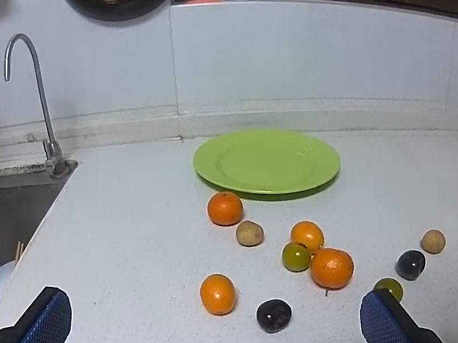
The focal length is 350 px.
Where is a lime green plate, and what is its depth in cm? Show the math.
Location: (253, 162)
Endpoints: (193, 162), (339, 162)
Apparent size = 339 - 193 = 146 px
Real size: about 21.6 cm
Distance from the camera = focal length * real size / apparent size = 350 * 21.6 / 146 = 51.8 cm
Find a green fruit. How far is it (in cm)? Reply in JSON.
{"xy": [294, 257], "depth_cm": 32.6}
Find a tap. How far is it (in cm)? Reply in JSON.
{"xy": [55, 164], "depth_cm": 55.6}
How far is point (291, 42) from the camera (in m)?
0.587
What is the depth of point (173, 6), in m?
0.547
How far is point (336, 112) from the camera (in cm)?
64.0
